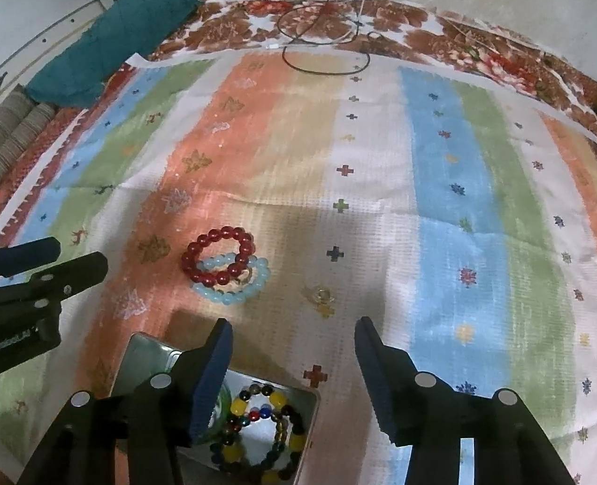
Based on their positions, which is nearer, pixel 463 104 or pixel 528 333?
pixel 528 333

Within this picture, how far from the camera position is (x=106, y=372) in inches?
8.19

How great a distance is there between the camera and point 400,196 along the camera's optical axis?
306mm

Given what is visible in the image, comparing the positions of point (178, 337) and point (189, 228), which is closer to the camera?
point (178, 337)

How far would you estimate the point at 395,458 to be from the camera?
172 millimetres

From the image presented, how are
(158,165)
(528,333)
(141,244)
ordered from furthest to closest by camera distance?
(158,165) → (141,244) → (528,333)

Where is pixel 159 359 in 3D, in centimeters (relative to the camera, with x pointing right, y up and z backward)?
(-11.3, -9.4, -20.1)

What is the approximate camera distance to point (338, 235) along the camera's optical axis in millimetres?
286

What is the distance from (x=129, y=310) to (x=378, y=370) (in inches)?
9.84

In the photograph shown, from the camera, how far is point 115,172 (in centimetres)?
35.9

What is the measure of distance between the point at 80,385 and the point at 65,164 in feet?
1.354

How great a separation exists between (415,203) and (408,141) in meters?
0.112

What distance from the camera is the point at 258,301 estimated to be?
0.842 feet

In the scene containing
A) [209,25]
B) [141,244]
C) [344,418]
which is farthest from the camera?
[209,25]

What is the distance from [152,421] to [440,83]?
24.54 inches

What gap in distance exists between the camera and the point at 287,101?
414mm

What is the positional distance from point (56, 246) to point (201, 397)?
174 mm

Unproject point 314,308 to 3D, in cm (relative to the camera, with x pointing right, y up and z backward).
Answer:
(1.4, -5.8, -25.0)

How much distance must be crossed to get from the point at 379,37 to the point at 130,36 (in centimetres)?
65.1

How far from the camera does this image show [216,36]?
59.8cm

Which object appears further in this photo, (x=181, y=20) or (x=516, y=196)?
(x=181, y=20)

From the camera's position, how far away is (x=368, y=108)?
0.400 meters

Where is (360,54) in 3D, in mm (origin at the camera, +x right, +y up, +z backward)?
(129, 397, -506)
